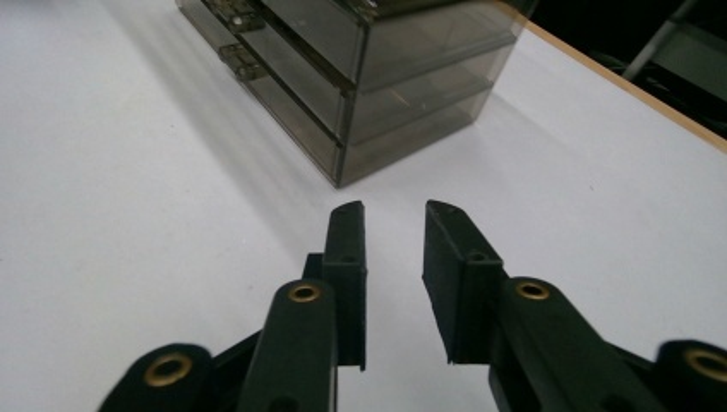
From the camera, how far is the point at (168, 175)? In cm, please. Digits only.
Answer: 21.2
From the camera, how far is the point at (204, 363)? In cm, please. Digits only.
Answer: 5.7
From the camera, how far is the point at (590, 182)? In cm, please. Digits only.
Answer: 27.1
